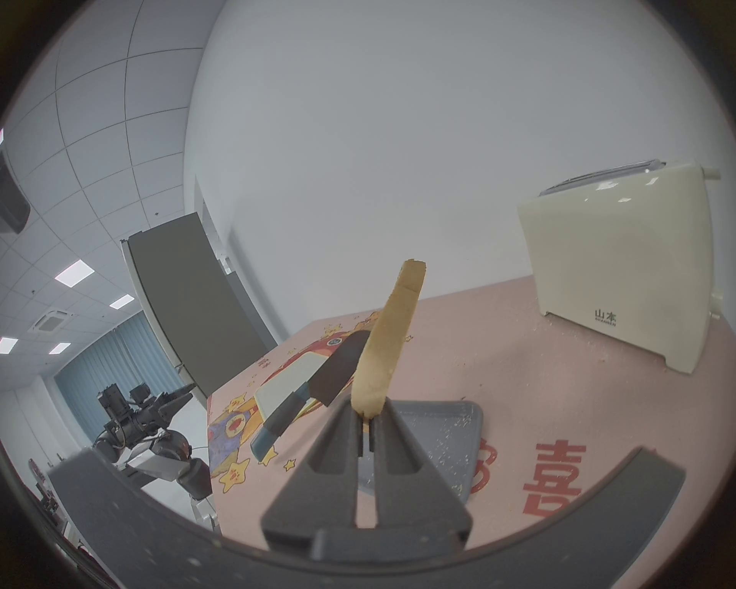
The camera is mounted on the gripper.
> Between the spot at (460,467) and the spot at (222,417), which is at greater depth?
the spot at (222,417)
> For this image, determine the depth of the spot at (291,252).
83.1 cm
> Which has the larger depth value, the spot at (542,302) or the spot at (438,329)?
the spot at (438,329)
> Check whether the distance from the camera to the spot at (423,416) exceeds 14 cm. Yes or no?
yes
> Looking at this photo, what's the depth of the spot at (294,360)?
56.4 cm
